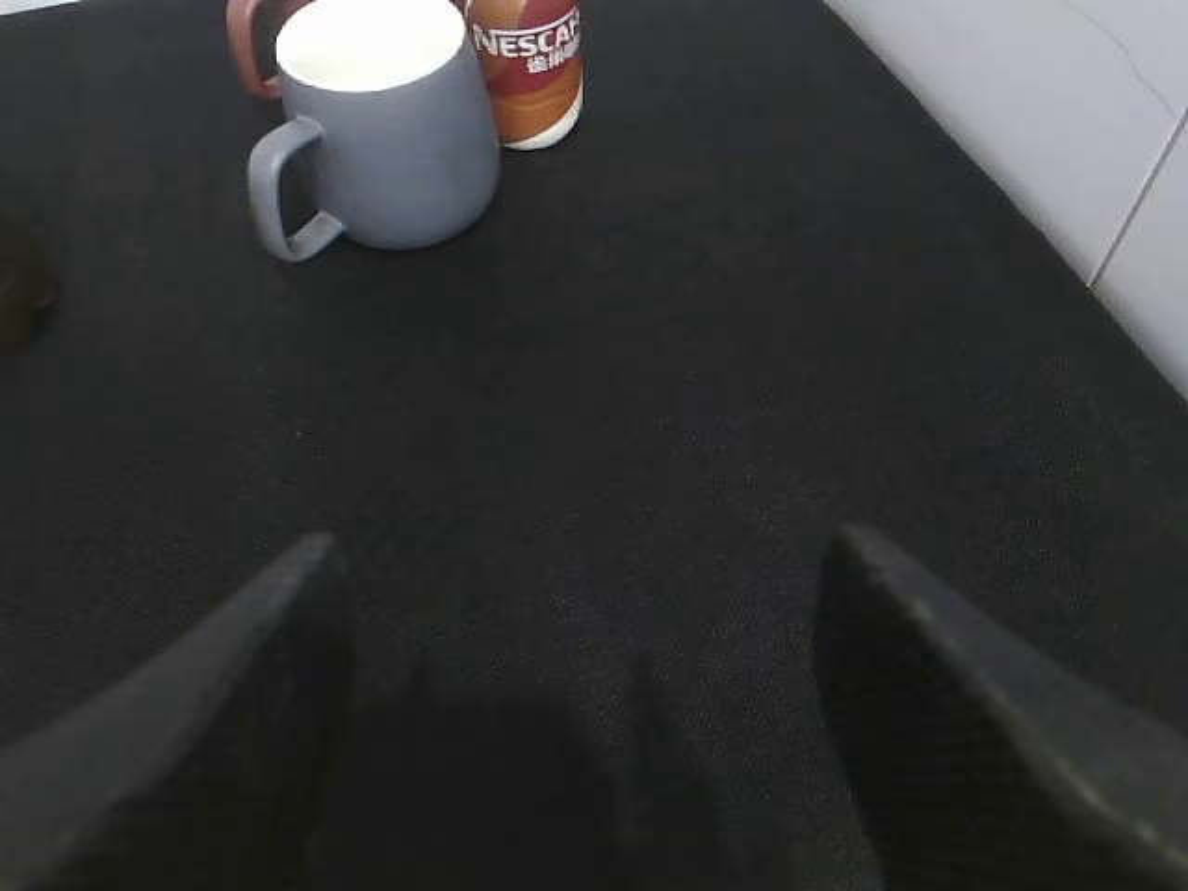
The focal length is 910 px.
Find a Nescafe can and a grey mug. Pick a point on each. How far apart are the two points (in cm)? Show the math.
Nescafe can: pixel (529, 64), depth ≈ 37.0 cm
Grey mug: pixel (374, 130), depth ≈ 32.7 cm
Gap across the image ≈ 6.6 cm
Depth gap = 37.0 - 32.7 = 4.3 cm
Total distance = √(gap across the image² + depth gap²) = √(6.6² + 4.3²) = 7.9 cm
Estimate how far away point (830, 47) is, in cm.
43.3
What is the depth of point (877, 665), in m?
0.098
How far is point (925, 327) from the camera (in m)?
0.333
